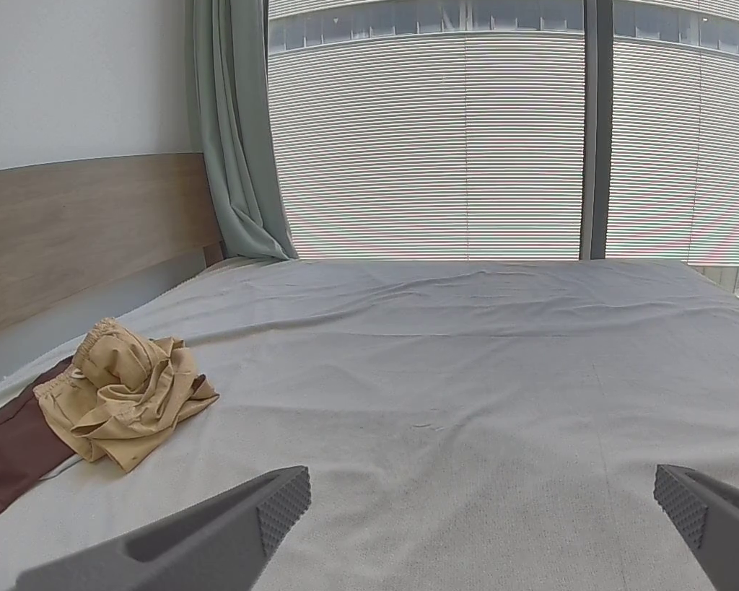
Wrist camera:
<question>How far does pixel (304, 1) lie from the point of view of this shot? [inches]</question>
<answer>54.0 in.</answer>
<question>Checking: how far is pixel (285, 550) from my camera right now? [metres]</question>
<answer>0.372 m.</answer>
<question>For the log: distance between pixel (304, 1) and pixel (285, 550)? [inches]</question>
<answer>71.4 in.</answer>
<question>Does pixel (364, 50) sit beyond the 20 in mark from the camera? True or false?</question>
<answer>True.</answer>
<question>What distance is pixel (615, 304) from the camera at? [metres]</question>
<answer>0.833 m.</answer>
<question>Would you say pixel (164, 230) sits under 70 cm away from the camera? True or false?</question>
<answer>False.</answer>
